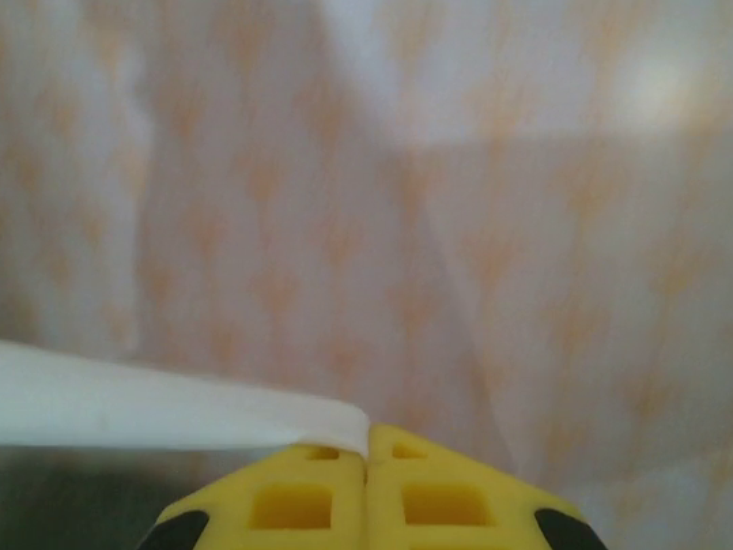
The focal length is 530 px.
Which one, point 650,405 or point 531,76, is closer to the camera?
point 531,76

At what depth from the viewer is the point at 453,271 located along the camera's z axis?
18.64 inches

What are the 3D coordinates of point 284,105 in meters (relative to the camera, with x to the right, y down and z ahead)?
(-0.071, -0.147, 0.454)

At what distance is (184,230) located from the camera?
0.543 metres

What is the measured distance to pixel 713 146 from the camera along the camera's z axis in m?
0.371

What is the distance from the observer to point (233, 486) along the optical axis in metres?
0.071

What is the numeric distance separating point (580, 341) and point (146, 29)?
0.472 metres

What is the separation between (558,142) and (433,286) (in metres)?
0.165

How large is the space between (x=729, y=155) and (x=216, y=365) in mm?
523

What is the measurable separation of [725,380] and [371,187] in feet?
1.107

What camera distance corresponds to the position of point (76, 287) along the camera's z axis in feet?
2.050

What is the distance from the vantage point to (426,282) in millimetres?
486

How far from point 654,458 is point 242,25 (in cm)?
53.1

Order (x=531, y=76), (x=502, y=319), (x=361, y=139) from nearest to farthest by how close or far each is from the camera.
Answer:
(x=531, y=76)
(x=361, y=139)
(x=502, y=319)

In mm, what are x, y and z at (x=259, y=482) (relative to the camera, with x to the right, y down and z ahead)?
(-14, 27, 72)

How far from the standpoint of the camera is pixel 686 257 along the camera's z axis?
16.12 inches

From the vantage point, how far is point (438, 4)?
15.16 inches

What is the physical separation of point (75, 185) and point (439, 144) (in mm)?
393

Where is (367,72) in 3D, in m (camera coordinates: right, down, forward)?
(0.001, -0.163, 0.422)

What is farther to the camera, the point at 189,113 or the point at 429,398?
the point at 429,398

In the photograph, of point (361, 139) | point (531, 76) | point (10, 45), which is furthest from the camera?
point (10, 45)

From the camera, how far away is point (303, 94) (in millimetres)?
445

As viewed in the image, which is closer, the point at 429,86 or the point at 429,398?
the point at 429,86
